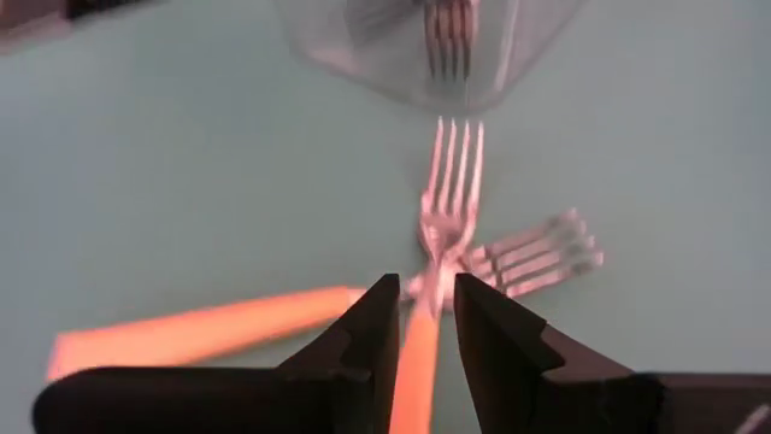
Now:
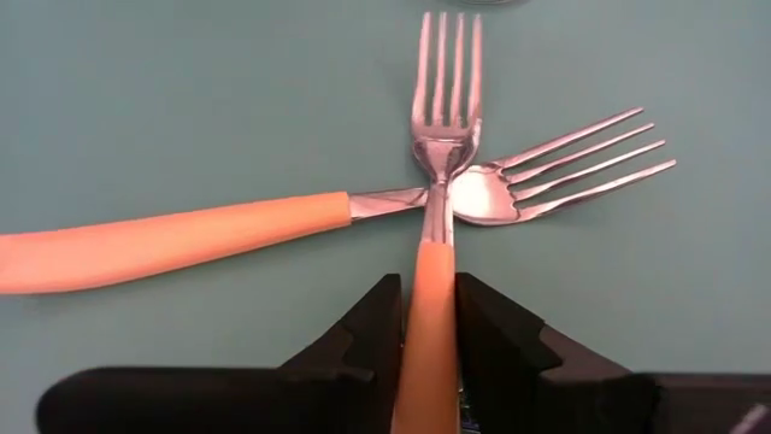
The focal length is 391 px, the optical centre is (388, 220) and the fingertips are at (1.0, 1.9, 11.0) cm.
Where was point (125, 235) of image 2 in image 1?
[165, 331]
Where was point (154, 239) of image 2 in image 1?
[189, 333]
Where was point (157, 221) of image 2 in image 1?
[191, 317]
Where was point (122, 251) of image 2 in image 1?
[162, 344]
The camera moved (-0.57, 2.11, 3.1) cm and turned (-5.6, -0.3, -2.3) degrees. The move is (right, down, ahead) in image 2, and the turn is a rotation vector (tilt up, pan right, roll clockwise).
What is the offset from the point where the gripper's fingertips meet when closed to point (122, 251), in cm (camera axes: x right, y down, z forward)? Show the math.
Match in image 1: (162, 344)
Lens distortion: small
Without the rotation = (162, 344) rotated by (5.6, 0.3, 2.3) degrees = (166, 294)
Disparity in x = 166 - 122 = 44 px
Pixels from centre = 166 - 388 = -222 px
Depth = (focal length × move right - pixels from centre × move ahead) / disparity = (391 × (-0.57) - (-222) × 3.1) / 44 = (-222.87 - (-688.2)) / 44 = 465.33 / 44 = 10.6 cm
Right of the camera = (x - centre x) × depth / focal length = (122 - 388) × 10.6 / 391 = -7.2 cm
Down from the camera = (y - centre y) × depth / focal length = (251 - 220) × 10.6 / 391 = 0.8 cm
From the fingertips = (right, down, depth) - fingertips = (-7.2, 0.8, 10.6) - (1.0, 1.9, 11.0) = (-8.2, -1.1, -0.4) cm
Is that point where the fingertips would close? no
